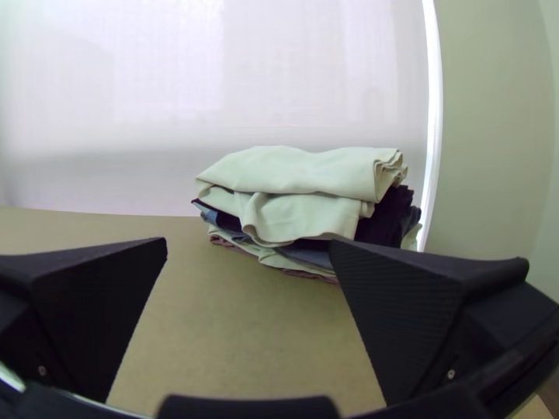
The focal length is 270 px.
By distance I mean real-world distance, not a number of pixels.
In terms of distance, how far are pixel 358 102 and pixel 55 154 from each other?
2.658 feet

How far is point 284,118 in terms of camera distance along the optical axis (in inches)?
22.85

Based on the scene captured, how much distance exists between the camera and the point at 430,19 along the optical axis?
515 mm

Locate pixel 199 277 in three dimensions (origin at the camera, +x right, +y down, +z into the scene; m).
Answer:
(-0.106, 0.095, 0.345)

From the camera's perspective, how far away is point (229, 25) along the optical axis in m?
0.487

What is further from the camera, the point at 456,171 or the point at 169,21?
the point at 456,171

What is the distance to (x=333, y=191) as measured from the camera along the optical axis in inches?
10.99

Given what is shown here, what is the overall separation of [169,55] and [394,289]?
62.7 centimetres

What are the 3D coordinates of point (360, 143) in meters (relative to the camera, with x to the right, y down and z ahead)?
(0.203, -0.159, 0.625)

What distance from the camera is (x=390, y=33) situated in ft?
1.743

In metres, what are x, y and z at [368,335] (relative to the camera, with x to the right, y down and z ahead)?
(0.031, 0.044, 0.081)

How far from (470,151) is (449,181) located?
111mm

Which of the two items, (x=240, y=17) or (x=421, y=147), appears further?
(x=421, y=147)

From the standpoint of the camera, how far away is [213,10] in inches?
18.40

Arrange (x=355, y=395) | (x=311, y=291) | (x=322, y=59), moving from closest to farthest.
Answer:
1. (x=355, y=395)
2. (x=311, y=291)
3. (x=322, y=59)

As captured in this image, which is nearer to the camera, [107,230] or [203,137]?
[107,230]

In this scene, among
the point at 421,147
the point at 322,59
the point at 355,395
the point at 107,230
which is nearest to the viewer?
the point at 355,395

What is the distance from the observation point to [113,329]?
0.206ft

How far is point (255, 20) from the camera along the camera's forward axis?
490mm

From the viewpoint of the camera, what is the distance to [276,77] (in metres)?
0.545

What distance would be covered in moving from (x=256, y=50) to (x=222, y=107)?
15.5cm

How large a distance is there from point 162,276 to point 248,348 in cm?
17.1

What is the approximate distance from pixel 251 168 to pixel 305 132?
270 mm
